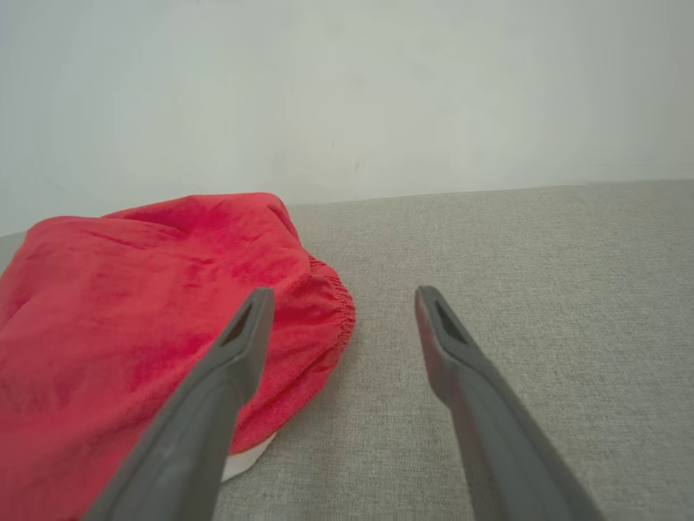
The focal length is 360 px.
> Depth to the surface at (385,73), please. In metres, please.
0.471 m
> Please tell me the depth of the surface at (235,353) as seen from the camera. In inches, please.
3.2 in
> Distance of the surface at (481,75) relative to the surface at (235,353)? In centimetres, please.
49.0 cm
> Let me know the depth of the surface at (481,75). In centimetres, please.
45.3 cm
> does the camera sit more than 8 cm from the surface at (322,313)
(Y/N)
Y
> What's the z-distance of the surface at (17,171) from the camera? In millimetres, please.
631 mm
